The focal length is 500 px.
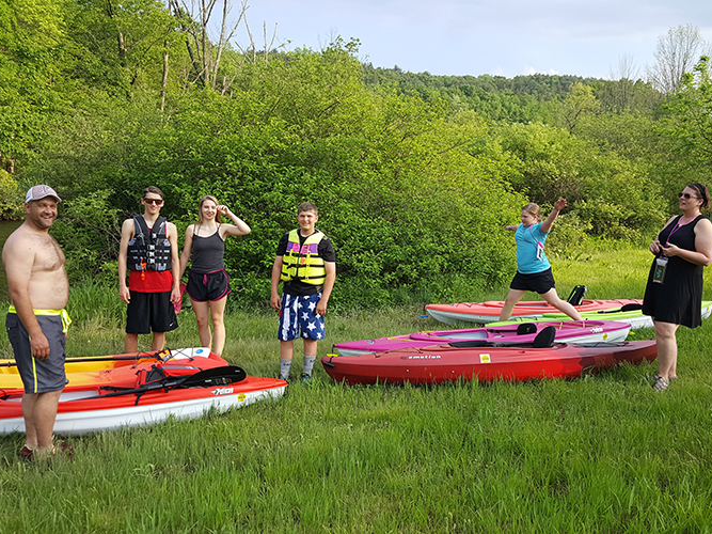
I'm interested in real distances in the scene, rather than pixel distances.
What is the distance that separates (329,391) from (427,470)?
1.57 metres

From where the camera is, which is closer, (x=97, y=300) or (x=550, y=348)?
(x=550, y=348)

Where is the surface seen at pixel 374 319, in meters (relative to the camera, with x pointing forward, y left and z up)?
(8.09, -0.29, -0.85)

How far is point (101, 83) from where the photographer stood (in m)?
21.9

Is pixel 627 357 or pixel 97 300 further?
pixel 97 300

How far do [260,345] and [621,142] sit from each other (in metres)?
24.2

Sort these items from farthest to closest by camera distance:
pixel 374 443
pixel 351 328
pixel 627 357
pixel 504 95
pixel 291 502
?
pixel 504 95 > pixel 351 328 > pixel 627 357 > pixel 374 443 > pixel 291 502

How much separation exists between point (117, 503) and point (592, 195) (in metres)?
20.1

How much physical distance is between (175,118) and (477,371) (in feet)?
28.4

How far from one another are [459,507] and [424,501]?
0.61 ft

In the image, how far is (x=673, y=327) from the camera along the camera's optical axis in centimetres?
410

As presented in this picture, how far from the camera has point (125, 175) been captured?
1037cm

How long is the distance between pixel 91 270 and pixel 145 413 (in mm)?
7795

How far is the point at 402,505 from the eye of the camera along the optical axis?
264 cm

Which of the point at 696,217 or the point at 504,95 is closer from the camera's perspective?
the point at 696,217

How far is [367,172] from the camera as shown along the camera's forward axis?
9.81 m

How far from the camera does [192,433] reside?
347 cm

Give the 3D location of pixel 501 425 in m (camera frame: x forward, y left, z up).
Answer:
(3.49, -1.01, -1.10)

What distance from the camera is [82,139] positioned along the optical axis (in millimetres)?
11020

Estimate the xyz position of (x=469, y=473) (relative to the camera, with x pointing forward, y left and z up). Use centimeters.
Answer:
(292, -66, -120)

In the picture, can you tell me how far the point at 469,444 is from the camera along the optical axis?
3308mm

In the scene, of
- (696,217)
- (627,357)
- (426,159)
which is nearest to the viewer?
(696,217)

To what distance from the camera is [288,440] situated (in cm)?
335
